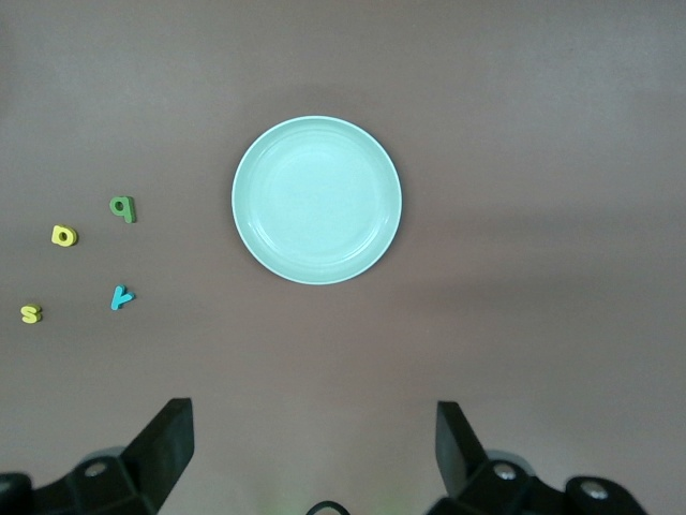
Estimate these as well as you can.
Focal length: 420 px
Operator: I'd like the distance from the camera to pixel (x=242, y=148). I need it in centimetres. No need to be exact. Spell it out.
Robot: forty-nine centimetres
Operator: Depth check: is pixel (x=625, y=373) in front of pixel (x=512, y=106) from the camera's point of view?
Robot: nope
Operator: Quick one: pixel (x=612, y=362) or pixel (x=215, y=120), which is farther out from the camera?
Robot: pixel (x=612, y=362)
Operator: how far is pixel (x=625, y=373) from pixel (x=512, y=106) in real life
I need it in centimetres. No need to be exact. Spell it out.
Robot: forty centimetres
